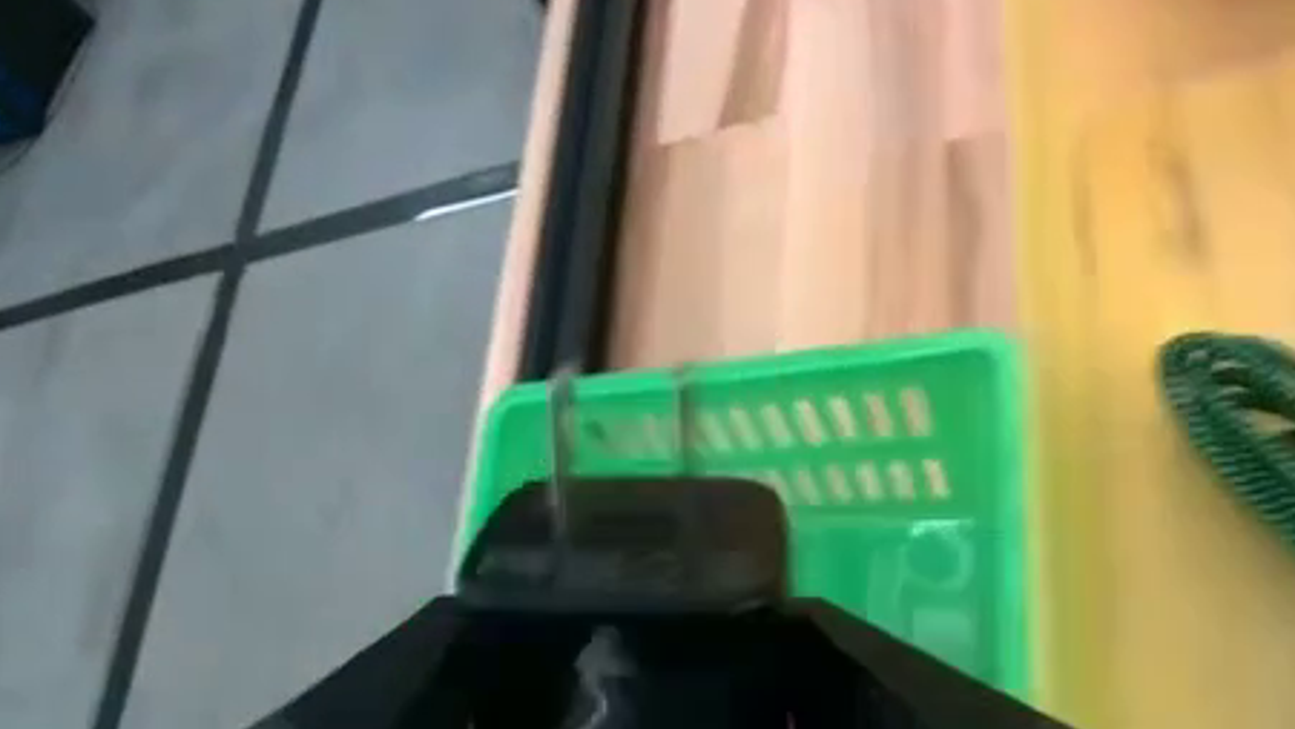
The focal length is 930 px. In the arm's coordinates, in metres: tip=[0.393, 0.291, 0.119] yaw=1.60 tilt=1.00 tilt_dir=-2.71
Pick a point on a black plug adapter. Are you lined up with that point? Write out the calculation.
Black plug adapter: at (615, 575)
Spot straight below the gripper: (637, 641)
Error right in the picture ≈ 0.008 m (as if seen from straight overhead; perspective puts the point's pixel left of the landing spot)
Error up in the picture ≈ -0.001 m
Picture right, in the arm's axes = (cos(yaw), sin(yaw)) = (cos(1.60), sin(1.60)) = (-0.029, 1.000)
Picture up, in the arm's axes = (-sin(yaw), cos(yaw)) = (-1.000, -0.029)
Move = error right × picture right + error up × picture up = 0.008 × (-0.029, 1.000) + (-0.001) × (-1.000, -0.029) = (0.001, 0.008) m
New position = tip + move = (0.393, 0.291) + (0.001, 0.008) = (0.394, 0.299) m
Distance to move = √(0.001² + 0.008²) = 0.008 m
Lined up (within 0.02 m)? 0.008 < 0.02, so yes
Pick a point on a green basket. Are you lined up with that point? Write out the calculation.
Green basket: at (779, 446)
Spot straight below the gripper: (637, 641)
Error right in the picture ≈ -0.003 m
Error up in the picture ≈ 0.071 m
Picture right, in the arm's axes = (cos(yaw), sin(yaw)) = (cos(1.60), sin(1.60)) = (-0.029, 1.000)
Picture up, in the arm's axes = (-sin(yaw), cos(yaw)) = (-1.000, -0.029)
Move = error right × picture right + error up × picture up = -0.003 × (-0.029, 1.000) + 0.071 × (-1.000, -0.029) = (-0.071, -0.005) m
New position = tip + move = (0.393, 0.291) + (-0.071, -0.005) = (0.322, 0.286) m
Distance to move = √((-0.071)² + (-0.005)²) = 0.071 m
Lined up (within 0.02 m)? 0.071 ≥ 0.02, so no
